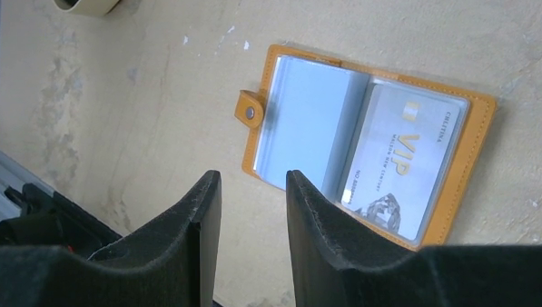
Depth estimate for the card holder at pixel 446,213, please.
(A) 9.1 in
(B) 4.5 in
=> A
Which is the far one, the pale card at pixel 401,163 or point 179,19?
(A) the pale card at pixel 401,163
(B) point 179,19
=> B
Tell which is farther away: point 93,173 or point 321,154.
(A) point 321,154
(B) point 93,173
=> B
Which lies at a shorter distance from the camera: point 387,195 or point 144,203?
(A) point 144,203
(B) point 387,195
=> B
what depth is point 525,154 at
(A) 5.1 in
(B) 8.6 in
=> B
